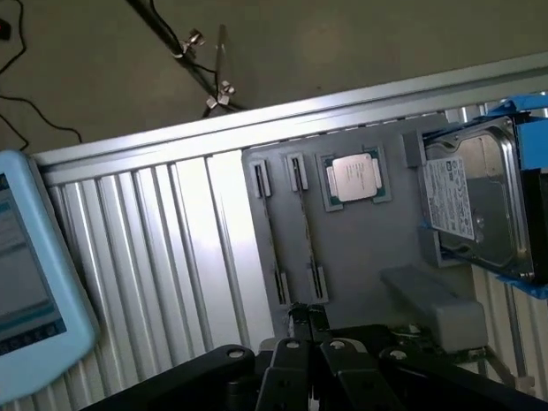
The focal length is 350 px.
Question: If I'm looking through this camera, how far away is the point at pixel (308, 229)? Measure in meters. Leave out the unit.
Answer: 0.339

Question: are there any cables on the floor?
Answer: yes, there are dark cables on the floor at the top left.

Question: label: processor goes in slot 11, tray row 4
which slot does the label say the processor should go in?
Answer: slot 11

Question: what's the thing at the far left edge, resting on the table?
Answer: it's a light blue device with a screen, like a tablet or a control pendant.

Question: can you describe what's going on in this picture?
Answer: a grey holder with computer parts sits on a slatted metal table, with a square silver chip in one of its spots and a hard drive at its right end. a light blue device with a screen is on the left, and a black gripper reaches in from the bottom. the plain floor behind has some cables on it.

